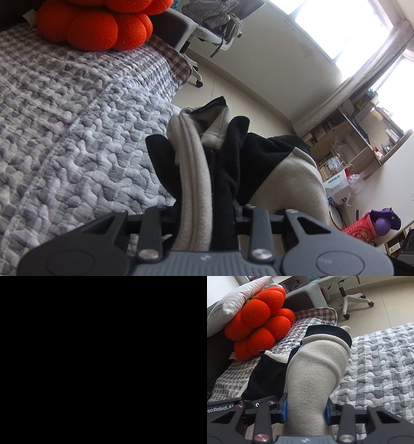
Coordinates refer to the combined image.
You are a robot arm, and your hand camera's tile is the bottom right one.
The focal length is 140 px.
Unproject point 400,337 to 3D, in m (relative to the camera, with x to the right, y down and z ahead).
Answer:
(0.214, -0.054, 0.295)

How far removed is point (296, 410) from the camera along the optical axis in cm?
10.9

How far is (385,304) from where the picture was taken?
52.16 inches

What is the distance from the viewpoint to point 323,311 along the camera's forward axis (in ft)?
2.37

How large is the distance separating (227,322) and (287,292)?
1.26m

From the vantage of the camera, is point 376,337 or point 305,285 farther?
point 305,285

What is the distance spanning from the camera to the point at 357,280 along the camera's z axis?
4.146 feet

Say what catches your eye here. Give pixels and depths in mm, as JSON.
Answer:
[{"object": "garment", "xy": [317, 369], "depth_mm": 122}, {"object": "orange lumpy cushion", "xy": [263, 320], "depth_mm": 588}, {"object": "white pillow", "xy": [235, 298], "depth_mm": 538}]

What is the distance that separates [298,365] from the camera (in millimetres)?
129

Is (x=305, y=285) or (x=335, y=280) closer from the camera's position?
(x=335, y=280)

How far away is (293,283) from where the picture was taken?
182.3cm

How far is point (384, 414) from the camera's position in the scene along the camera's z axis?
7.7 centimetres

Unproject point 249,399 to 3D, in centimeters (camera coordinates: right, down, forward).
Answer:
(-8.4, 5.5, 18.5)

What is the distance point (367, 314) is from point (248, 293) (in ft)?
3.73

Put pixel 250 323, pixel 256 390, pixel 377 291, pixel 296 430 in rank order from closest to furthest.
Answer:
pixel 296 430
pixel 256 390
pixel 250 323
pixel 377 291

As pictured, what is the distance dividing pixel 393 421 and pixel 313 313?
737 millimetres

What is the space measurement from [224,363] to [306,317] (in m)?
0.55

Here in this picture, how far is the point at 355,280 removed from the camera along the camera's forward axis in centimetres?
183.0
